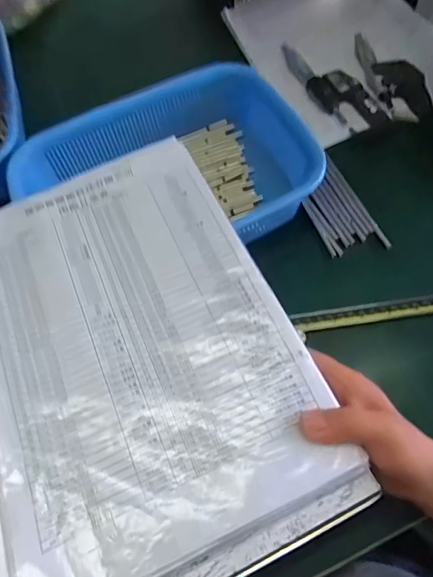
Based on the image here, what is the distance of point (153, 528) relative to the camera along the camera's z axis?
24.2 cm

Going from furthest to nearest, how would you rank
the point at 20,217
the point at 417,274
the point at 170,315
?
the point at 417,274
the point at 20,217
the point at 170,315

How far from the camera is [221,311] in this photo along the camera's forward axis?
30.6 cm

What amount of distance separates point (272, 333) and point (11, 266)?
0.213m

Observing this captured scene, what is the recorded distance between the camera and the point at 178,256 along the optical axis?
33.1cm

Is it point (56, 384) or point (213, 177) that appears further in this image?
point (213, 177)

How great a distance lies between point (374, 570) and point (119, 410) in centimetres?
29.0

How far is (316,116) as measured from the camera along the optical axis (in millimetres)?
503

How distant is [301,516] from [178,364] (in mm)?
124

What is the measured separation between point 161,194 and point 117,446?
0.664 feet

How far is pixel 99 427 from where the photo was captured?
0.273 metres

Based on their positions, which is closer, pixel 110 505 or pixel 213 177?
pixel 110 505

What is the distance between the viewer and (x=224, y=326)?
11.83 inches

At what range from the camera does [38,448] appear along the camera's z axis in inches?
10.63

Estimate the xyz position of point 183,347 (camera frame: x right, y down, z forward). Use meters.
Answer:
(-0.023, 0.041, 0.295)

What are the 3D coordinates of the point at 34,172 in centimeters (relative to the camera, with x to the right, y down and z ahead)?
(-18.9, -12.1, 43.7)

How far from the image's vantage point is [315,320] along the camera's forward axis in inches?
15.53

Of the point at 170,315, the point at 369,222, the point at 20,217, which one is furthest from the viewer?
the point at 369,222

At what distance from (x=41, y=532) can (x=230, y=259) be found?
0.216 meters

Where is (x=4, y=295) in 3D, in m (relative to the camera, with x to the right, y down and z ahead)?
(-0.164, 0.005, 0.324)

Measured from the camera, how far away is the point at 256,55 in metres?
0.550

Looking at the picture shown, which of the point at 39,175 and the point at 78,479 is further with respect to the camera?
the point at 39,175

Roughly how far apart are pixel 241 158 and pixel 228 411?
31.5 centimetres
